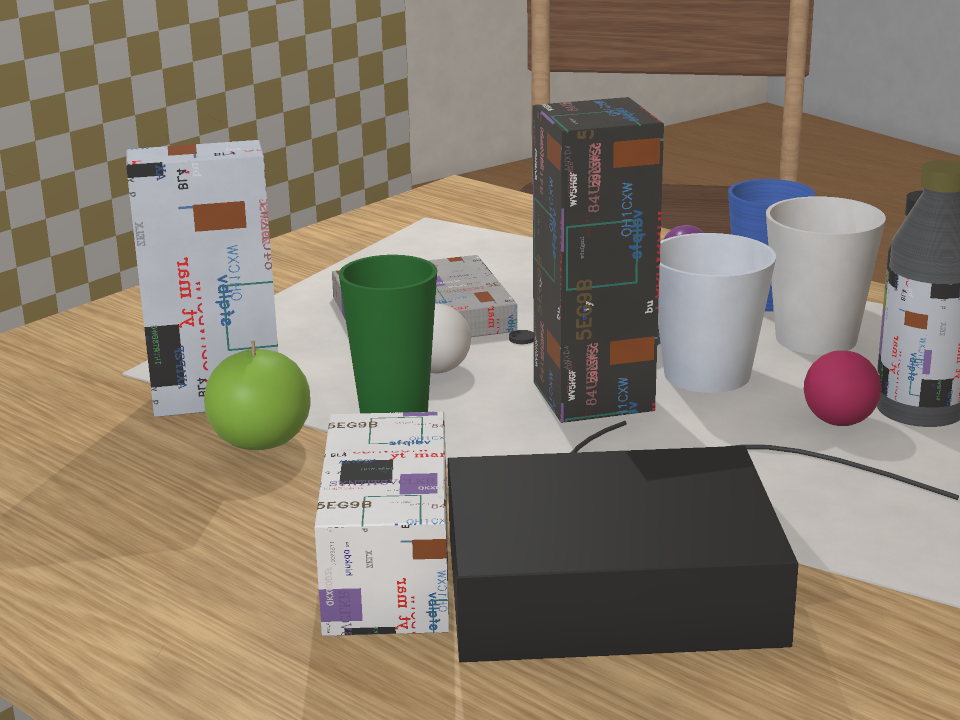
Which of the cup at (x=822, y=270) and the point at (x=355, y=567) is at the greater distance from the camera? Use a full sentence.
Answer: Of the cup at (x=822, y=270) and the point at (x=355, y=567), the camera is farther from the cup at (x=822, y=270).
how far is it the box at (x=200, y=263) to the cup at (x=822, y=270)
Use a full sentence.
Answer: The cup at (x=822, y=270) lies at a distance from the box at (x=200, y=263) of about 453 mm.
I'd like to know the distance between the point at (x=880, y=257) and the point at (x=355, y=567). Use a full sentence.
Answer: The Euclidean distance from the point at (x=880, y=257) to the point at (x=355, y=567) measures 2795 mm.
